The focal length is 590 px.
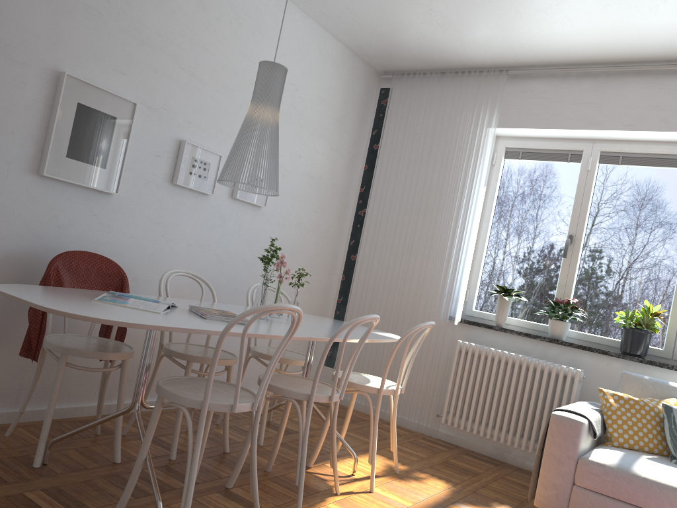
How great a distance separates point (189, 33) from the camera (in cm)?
351

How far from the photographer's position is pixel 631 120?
4.04 m

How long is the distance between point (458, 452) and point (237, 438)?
5.48 feet

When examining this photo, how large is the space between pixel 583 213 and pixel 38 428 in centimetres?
380

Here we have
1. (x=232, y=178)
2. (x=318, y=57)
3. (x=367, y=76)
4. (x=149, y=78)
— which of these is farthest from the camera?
(x=367, y=76)

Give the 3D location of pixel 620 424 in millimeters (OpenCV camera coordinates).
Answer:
(1535, 875, 3192)

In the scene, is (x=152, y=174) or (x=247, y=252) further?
(x=247, y=252)

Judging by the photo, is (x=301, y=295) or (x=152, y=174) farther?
(x=301, y=295)

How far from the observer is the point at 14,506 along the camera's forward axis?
213 centimetres

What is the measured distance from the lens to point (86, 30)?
299 cm

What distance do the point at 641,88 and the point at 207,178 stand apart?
301 centimetres

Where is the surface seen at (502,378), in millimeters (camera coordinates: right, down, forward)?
(1149, 799, 4117)

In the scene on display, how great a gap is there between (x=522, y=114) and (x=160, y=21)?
2685mm

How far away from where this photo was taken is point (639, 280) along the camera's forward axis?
4.12 m

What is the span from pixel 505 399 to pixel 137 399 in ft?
8.63

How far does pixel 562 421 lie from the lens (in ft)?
9.73

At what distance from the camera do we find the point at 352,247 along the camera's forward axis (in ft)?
17.0

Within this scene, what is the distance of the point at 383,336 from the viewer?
338cm

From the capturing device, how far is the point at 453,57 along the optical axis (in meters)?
4.55

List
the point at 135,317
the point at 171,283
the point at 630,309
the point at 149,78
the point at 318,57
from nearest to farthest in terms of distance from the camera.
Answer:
1. the point at 135,317
2. the point at 149,78
3. the point at 171,283
4. the point at 630,309
5. the point at 318,57

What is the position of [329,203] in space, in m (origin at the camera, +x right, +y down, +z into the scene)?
(-0.07, -0.51, 4.92)

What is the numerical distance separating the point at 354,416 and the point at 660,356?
225cm

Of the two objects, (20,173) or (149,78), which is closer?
(20,173)
